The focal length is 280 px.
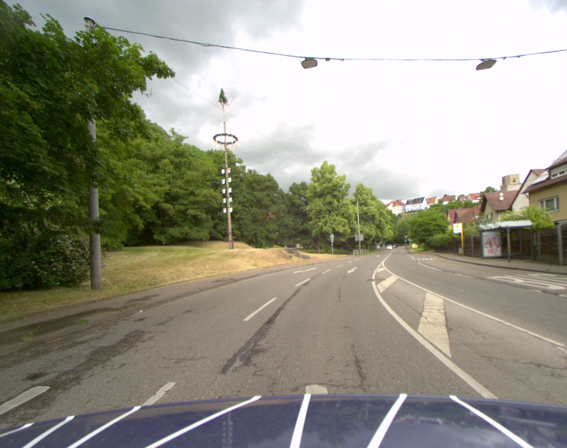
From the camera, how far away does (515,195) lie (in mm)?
45897

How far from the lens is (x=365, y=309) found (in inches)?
289

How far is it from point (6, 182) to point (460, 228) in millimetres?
32419

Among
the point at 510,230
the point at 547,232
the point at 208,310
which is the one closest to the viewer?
the point at 208,310

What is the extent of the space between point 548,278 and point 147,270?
1940 centimetres

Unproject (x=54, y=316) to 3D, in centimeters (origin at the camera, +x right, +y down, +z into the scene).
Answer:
(-601, 248, 787)

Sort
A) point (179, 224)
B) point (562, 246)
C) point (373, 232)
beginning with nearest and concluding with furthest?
point (562, 246) < point (179, 224) < point (373, 232)

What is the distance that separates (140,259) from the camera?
67.9ft

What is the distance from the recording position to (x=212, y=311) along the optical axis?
7990 mm

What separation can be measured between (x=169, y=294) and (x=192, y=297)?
1.22m

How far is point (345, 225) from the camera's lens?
4325 cm

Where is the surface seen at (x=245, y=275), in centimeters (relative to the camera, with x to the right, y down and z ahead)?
(-220, 316, 1729)

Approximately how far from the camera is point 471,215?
70.5 m

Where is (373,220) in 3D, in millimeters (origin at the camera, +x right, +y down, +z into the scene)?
(19519, -728, 59554)

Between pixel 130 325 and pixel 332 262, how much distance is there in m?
24.7

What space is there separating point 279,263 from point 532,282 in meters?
18.6

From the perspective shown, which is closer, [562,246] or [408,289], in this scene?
[408,289]

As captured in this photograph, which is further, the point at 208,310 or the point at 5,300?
the point at 5,300

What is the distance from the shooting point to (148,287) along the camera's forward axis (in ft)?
40.0

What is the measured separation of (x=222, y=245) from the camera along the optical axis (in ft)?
141

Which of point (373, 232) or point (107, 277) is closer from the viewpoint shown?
point (107, 277)

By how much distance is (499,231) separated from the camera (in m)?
19.7

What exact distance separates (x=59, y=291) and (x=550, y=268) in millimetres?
21719
